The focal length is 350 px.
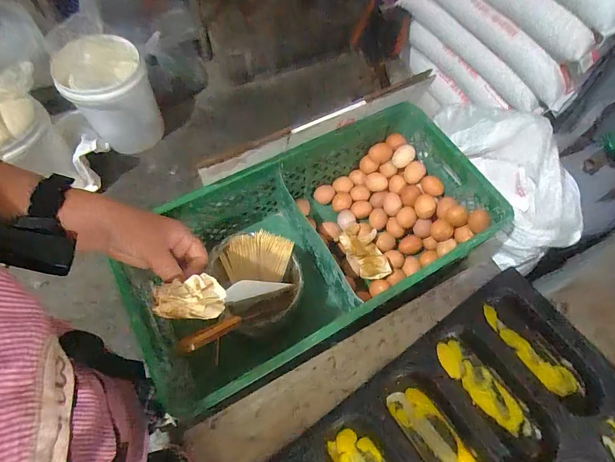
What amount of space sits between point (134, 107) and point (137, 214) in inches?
45.18

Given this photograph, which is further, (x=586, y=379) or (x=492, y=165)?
(x=492, y=165)

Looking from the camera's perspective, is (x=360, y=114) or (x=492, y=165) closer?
(x=360, y=114)

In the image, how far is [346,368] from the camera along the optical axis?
501mm

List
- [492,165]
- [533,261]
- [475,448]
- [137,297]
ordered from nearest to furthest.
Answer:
[475,448]
[137,297]
[533,261]
[492,165]

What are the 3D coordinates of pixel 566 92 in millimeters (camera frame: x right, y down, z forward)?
(819, -436, 1112)

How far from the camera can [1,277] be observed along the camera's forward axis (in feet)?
0.81

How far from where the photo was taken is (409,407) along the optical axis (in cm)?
47.1

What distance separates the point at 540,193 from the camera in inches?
34.38

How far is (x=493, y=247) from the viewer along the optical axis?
0.80 m

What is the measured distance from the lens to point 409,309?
0.55m

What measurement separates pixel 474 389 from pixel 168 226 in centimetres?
45.3

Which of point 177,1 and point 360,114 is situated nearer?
point 360,114

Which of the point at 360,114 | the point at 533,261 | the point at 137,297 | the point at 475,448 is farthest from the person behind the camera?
the point at 533,261

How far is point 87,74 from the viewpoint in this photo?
122.9 cm

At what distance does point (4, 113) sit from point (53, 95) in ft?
0.89

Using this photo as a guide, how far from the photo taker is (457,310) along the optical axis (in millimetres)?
535

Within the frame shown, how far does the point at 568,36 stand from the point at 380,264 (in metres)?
1.02

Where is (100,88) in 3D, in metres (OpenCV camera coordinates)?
(-0.689, -0.474, 1.173)

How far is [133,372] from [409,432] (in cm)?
38.1

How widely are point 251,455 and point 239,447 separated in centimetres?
1.8

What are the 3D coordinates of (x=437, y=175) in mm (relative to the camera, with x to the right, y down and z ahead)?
(280, -119, 757)

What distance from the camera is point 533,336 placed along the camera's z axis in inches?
20.30
